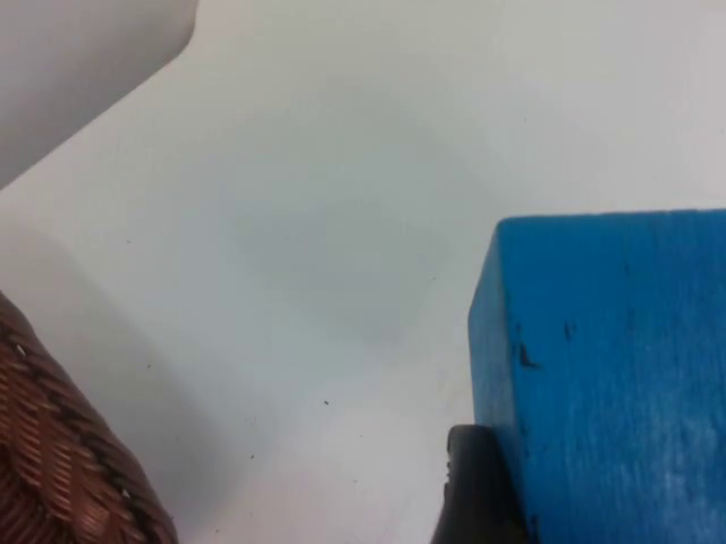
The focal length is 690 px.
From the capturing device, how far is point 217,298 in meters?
0.356

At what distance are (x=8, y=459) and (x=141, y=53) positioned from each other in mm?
273

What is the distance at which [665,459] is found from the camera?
0.298ft

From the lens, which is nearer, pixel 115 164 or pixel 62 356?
pixel 62 356

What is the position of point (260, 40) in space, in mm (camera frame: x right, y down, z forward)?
(-68, -155, 443)

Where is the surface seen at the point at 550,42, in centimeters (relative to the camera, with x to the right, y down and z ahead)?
(11.7, -15.5, 44.9)

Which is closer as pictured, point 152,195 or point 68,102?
point 152,195

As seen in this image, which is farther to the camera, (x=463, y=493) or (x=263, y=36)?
(x=263, y=36)

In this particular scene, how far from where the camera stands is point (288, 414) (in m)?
0.329

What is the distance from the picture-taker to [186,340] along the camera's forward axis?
345mm

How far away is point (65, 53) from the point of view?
40.8 centimetres

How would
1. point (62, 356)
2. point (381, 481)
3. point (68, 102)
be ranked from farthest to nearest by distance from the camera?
point (68, 102) → point (62, 356) → point (381, 481)

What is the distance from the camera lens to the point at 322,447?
1.055 ft

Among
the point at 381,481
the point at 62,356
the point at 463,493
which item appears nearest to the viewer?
the point at 463,493

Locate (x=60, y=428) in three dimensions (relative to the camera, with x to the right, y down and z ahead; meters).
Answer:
(-0.111, 0.052, 0.254)

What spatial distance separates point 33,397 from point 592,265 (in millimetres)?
233

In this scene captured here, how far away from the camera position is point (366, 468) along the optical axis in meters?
0.317

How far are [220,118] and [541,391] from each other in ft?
1.167

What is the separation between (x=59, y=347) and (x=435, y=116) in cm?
24.4

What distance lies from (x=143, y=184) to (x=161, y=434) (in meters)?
0.145

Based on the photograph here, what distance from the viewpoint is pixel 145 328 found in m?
0.348

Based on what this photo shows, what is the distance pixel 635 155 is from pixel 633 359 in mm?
345

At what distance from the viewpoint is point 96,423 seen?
0.847 ft
